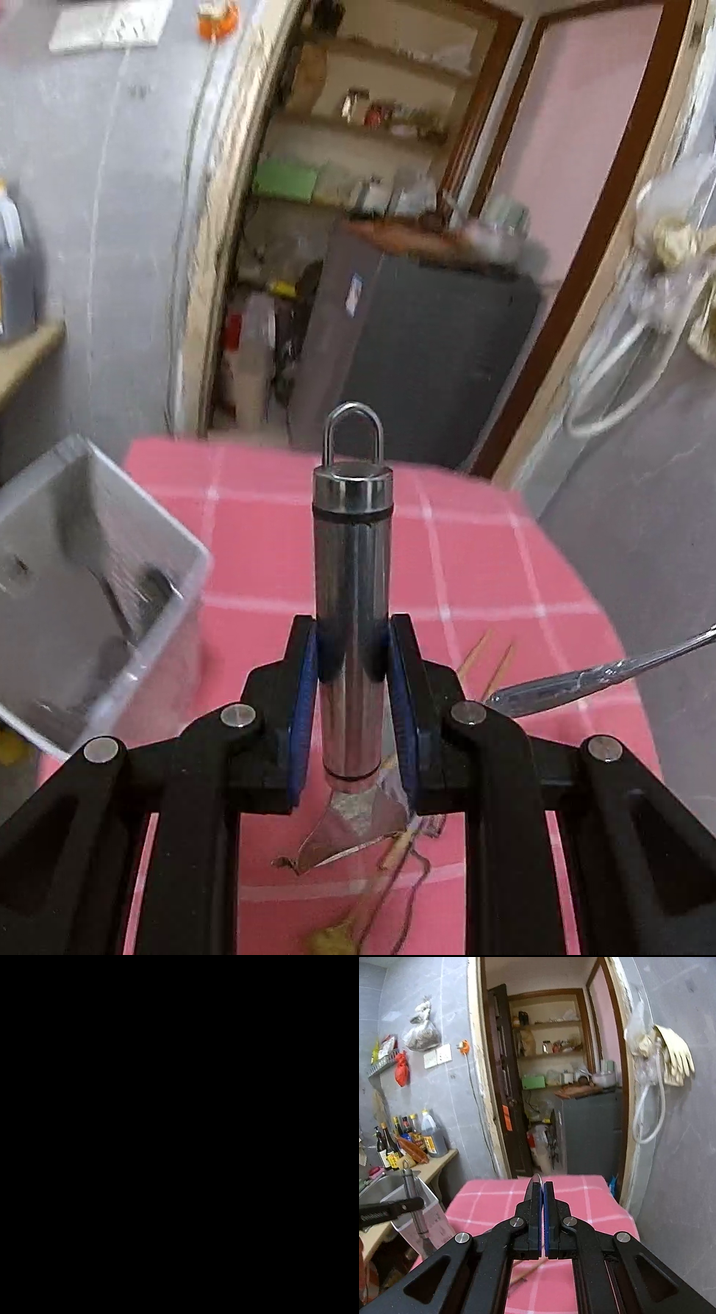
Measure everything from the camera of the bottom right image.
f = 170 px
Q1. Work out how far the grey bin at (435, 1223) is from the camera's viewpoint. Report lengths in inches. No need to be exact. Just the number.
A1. 11

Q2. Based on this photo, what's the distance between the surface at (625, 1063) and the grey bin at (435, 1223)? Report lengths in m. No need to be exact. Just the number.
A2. 0.94

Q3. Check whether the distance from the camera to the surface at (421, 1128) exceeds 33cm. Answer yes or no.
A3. Yes

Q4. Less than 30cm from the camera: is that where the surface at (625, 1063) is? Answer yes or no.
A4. No

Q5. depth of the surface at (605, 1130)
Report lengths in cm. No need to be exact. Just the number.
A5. 116

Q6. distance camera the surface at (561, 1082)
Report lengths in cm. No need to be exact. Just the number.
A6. 187

